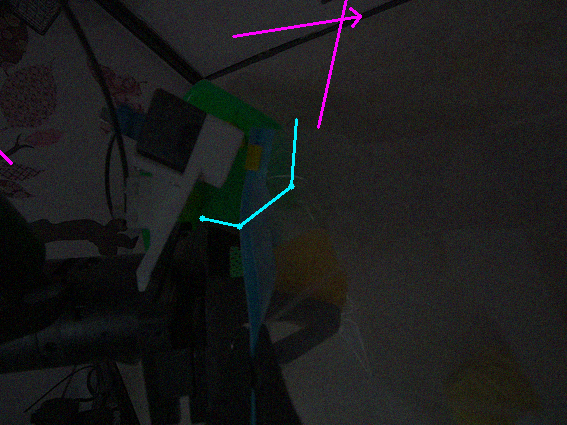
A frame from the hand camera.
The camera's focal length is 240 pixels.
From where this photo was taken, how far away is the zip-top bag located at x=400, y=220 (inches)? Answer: Approx. 10.4 inches.
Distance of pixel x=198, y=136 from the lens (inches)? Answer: Approx. 4.2 inches.
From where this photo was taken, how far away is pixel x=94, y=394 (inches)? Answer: Approx. 19.0 inches.
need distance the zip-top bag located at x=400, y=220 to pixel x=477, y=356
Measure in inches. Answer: Approx. 4.4 inches.
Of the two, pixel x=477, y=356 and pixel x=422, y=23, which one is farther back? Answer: Pixel x=422, y=23.
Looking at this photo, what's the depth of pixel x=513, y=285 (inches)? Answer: Approx. 8.2 inches.
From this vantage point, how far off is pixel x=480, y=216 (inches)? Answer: Approx. 9.0 inches.
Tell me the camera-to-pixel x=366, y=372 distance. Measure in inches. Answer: Approx. 9.4 inches.
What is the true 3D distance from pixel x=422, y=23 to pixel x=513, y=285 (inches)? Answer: Approx. 11.7 inches.
